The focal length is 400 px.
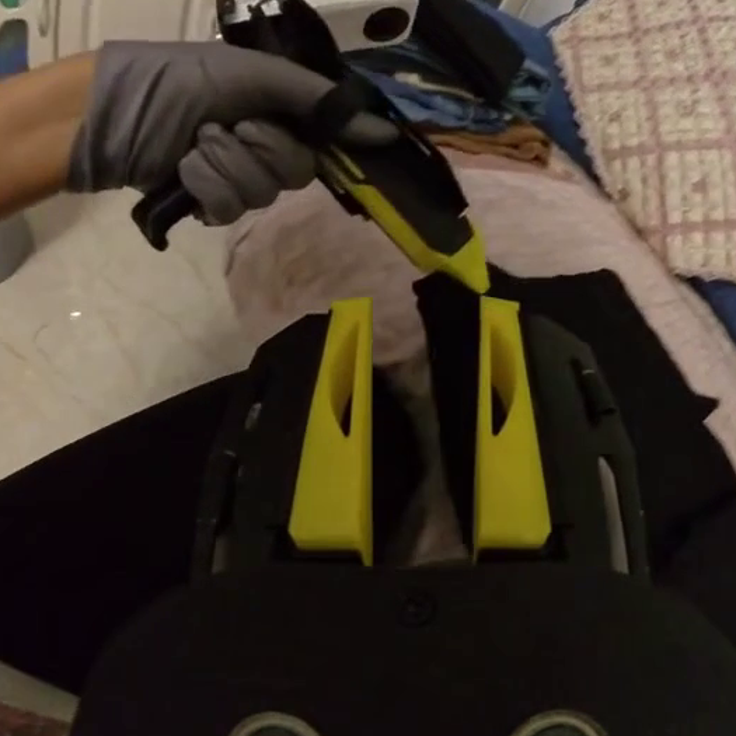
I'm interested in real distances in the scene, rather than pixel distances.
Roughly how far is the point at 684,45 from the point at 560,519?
109.6cm

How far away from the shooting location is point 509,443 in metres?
0.075

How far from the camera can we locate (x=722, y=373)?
474 mm

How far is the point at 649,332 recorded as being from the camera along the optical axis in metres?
0.429

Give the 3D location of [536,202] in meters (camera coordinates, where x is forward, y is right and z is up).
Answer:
(0.553, 0.265, 0.261)

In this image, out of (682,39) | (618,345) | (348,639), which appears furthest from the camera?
(682,39)

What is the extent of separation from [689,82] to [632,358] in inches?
28.19

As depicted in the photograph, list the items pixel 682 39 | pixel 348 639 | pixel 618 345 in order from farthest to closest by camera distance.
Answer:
pixel 682 39 → pixel 618 345 → pixel 348 639

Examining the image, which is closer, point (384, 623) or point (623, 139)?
point (384, 623)

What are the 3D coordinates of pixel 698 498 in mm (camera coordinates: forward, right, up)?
(316, 340, -155)

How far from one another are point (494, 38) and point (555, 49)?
0.402 metres

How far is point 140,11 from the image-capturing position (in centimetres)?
81.7

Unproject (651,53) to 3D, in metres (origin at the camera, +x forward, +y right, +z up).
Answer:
(0.562, 0.637, 0.716)

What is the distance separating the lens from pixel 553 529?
2.47 inches

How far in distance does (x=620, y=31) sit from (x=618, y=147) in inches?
14.51

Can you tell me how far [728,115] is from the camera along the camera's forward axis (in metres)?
0.464

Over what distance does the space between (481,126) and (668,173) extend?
0.403 m

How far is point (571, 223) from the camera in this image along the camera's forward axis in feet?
1.819

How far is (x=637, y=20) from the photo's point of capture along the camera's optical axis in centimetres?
57.3

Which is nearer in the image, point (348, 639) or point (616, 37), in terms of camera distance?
point (348, 639)

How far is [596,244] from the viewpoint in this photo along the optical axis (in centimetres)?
54.2

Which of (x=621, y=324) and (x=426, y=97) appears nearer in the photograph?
(x=621, y=324)

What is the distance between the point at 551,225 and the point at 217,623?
0.614 m
